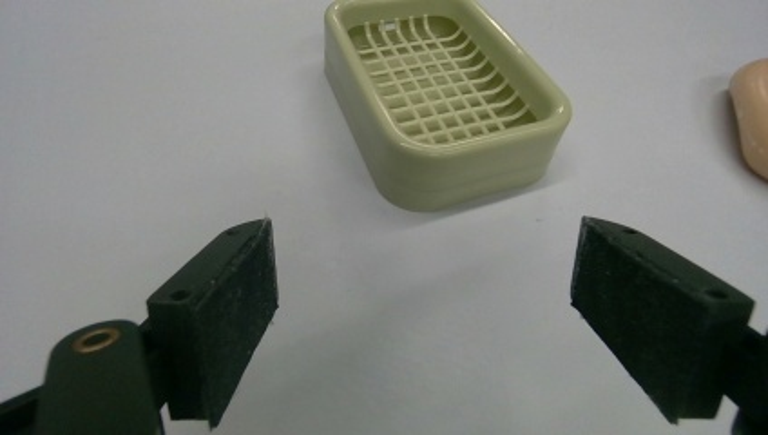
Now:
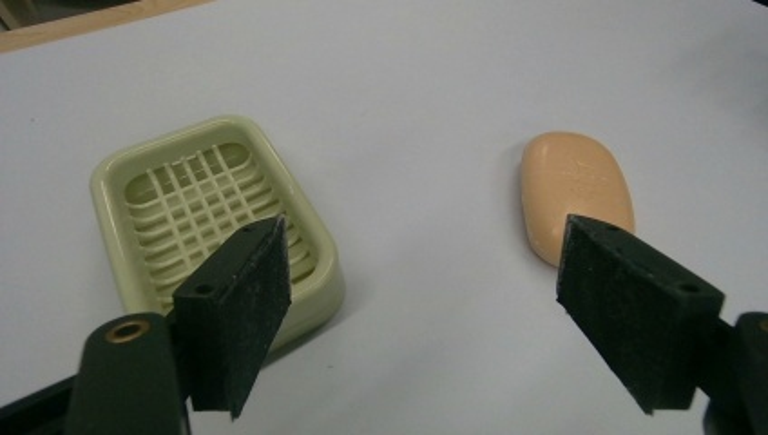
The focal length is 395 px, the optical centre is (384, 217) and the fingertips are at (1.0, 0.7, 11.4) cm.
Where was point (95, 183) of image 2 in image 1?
[329, 17]
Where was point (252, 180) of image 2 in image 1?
[463, 49]
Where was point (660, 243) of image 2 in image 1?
out of view
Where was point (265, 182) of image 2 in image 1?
[478, 50]
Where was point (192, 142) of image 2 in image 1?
[406, 6]
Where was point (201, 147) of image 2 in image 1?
[414, 13]
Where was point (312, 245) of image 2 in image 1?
[539, 99]
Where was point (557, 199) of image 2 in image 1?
out of view
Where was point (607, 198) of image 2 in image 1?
out of view
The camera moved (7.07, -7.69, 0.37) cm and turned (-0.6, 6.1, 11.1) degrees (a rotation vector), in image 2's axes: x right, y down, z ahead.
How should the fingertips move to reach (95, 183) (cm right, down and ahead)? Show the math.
In image 1: (329, 17)
Lens distortion: small
Corrected for the turn = (329, 17) rotated by (0.6, -6.1, -11.1) degrees = (246, 25)
Shift in y = 25 - 183 = -158 px
Pixels from centre = 25 - 217 = -192 px
Depth = (focal length × move down - pixels from centre × move ahead) / shift = (395 × (-7.69) - (-192) × 0.37) / (-158) = (-3037.55 - (-71.04)) / (-158) = -2966.51 / (-158) = 18.8 cm
Right of the camera = (x - centre x) × depth / focal length = (95 - 384) × 18.8 / 395 = -13.8 cm
Down from the camera = (y - centre y) × depth / focal length = (183 - 217) × 18.8 / 395 = -1.6 cm
Offset = (right, down, depth) - fingertips = (-13.8, -1.6, 18.8) - (1.0, 0.7, 11.4) = (-14.8, -2.3, 7.4) cm
Between the fingers? no
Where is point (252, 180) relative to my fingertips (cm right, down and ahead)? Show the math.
In image 1: (463, 49)
Lens distortion: small
Corrected for the turn = (463, 49) rotated by (0.6, -6.1, -11.1) degrees = (387, 38)
Shift in y = 38 - 180 = -142 px
Pixels from centre = 38 - 217 = -179 px
Depth = (focal length × move down - pixels from centre × move ahead) / shift = (395 × (-7.69) - (-179) × 0.37) / (-142) = (-3037.55 - (-66.23)) / (-142) = -2971.32 / (-142) = 20.9 cm
Right of the camera = (x - centre x) × depth / focal length = (252 - 384) × 20.9 / 395 = -7.0 cm
Down from the camera = (y - centre y) × depth / focal length = (180 - 217) × 20.9 / 395 = -2.0 cm
Offset = (right, down, depth) - fingertips = (-7.0, -2.0, 20.9) - (1.0, 0.7, 11.4) = (-8.0, -2.7, 9.5) cm
Between the fingers? no
